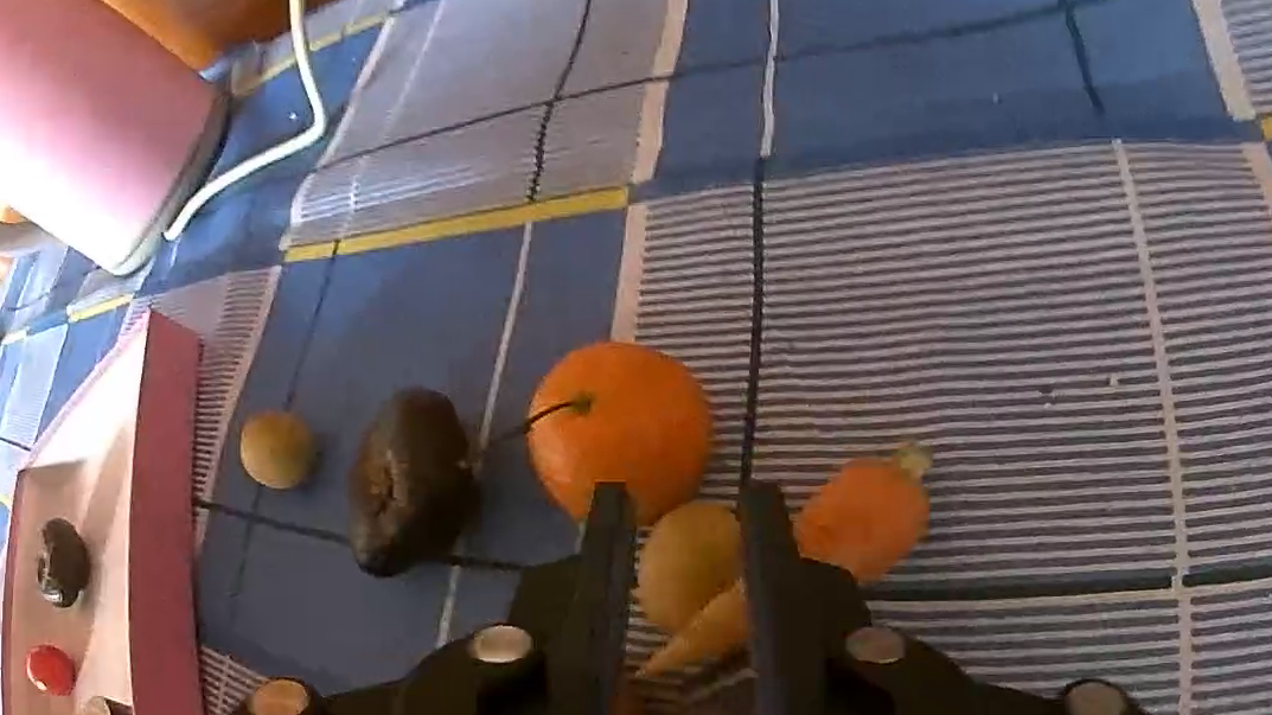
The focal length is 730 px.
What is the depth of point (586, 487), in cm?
14.7
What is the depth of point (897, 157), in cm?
18.3
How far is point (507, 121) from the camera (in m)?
0.26
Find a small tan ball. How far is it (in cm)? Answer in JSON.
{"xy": [277, 449], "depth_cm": 20.1}
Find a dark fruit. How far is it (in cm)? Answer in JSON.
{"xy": [408, 479], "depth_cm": 16.3}
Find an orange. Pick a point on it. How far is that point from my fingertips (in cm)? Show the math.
Where the fingertips would meet: at (692, 511), depth ≈ 12.9 cm
Orange: at (618, 446), depth ≈ 14.5 cm
Ahead = object depth − fingertip depth = 14.5 − 12.9 = 1.6 cm
Right of the fingertips ≈ -1.5 cm
Down from the fingertips ≈ -0.9 cm
Straight-line distance = √(ahead² + right² + down²) = √(1.6² + (-1.5)² + (-0.9)²) = 2.4 cm
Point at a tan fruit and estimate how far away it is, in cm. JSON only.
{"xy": [692, 568], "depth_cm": 13.5}
